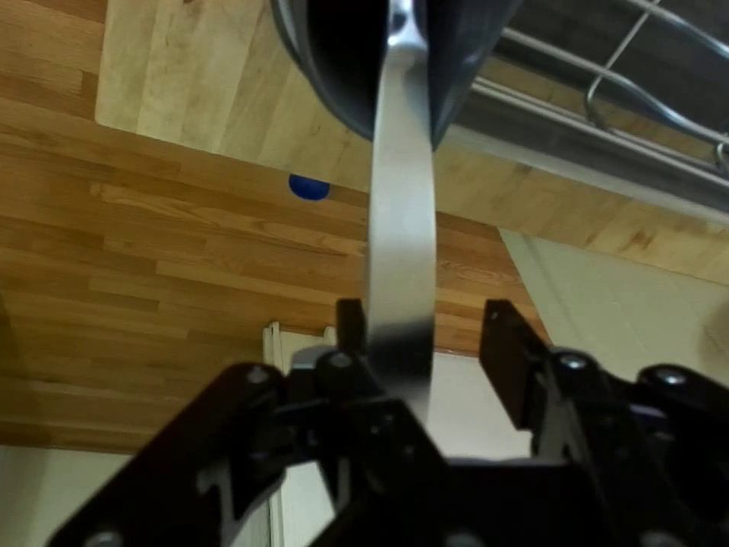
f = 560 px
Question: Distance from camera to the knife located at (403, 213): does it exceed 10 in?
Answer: no

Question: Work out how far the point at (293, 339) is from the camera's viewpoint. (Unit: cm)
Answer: Its depth is about 183.2 cm.

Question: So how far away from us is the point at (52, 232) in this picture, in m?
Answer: I'd say 1.461 m.

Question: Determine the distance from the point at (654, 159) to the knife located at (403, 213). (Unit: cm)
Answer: About 17.7 cm.

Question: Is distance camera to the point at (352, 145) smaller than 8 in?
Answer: no

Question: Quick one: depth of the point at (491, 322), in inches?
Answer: Somewhere near 6.5 in.

